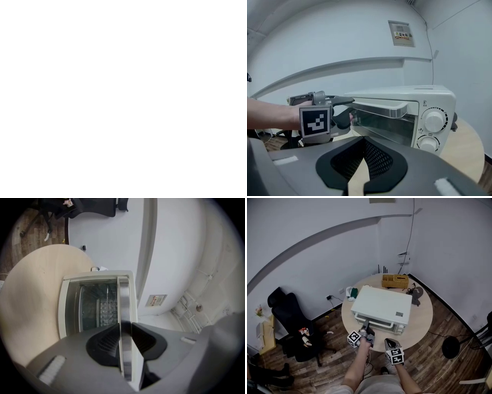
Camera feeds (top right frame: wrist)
> What's the camera-distance offset of pixel [320, 90] beyond the silver handle at [380, 108]?
989 mm
> How far does pixel [423, 106] lie from the point of view of this shot?
133 mm
> Range to pixel [365, 34]?
994 mm
> Depth reading at pixel [404, 97]?
159 mm
> Camera distance of pixel [422, 51]?
1130 mm
> Straight-line distance, the silver handle at [380, 108] to pixel [407, 63]?
1357 mm
> What is the distance between the camera and pixel [299, 84]?
1074 mm
> Estimate the distance that separates pixel [423, 106] and pixel [299, 84].
1736 mm
